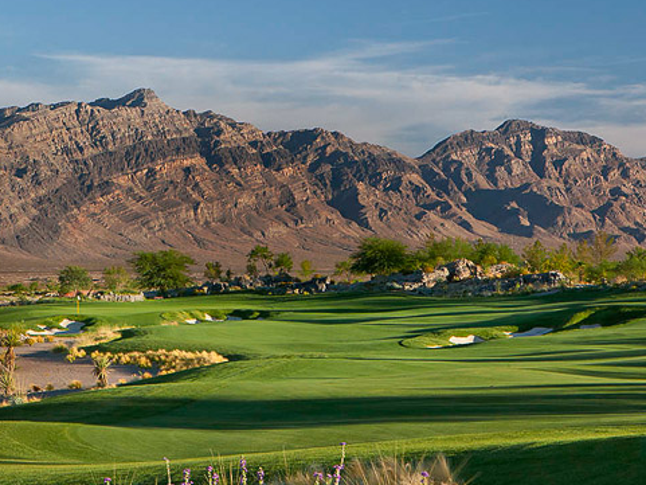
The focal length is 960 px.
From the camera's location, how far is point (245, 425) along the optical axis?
19.3 m

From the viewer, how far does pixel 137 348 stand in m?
47.5

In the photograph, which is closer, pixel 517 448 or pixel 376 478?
pixel 376 478

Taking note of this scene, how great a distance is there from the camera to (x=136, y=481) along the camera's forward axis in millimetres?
11245

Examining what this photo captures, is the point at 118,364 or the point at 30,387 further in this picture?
the point at 118,364

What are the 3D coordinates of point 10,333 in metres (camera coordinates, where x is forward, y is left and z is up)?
(57.07, 18.97, -5.57)

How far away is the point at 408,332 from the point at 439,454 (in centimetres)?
4129

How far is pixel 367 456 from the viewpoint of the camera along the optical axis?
38.5 ft

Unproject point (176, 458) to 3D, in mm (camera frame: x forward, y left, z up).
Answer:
(14546, 2232, -3287)

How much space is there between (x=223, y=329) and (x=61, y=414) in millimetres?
29304

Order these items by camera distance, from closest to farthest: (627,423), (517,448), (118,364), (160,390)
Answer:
(517,448) → (627,423) → (160,390) → (118,364)

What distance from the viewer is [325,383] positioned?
24.9 meters

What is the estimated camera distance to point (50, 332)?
202 feet

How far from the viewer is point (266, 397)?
22.5 meters

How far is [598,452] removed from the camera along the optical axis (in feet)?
32.0

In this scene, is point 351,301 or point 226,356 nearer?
point 226,356

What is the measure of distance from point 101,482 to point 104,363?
33375mm

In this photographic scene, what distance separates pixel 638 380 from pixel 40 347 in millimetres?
38650

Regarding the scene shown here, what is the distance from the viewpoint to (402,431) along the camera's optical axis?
1615 cm

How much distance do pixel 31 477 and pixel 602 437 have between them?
7.30m

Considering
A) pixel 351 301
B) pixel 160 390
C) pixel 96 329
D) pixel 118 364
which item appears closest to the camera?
pixel 160 390

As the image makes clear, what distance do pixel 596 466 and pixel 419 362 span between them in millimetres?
23830

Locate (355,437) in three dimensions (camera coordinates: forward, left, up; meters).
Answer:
(15.77, -0.50, -3.16)
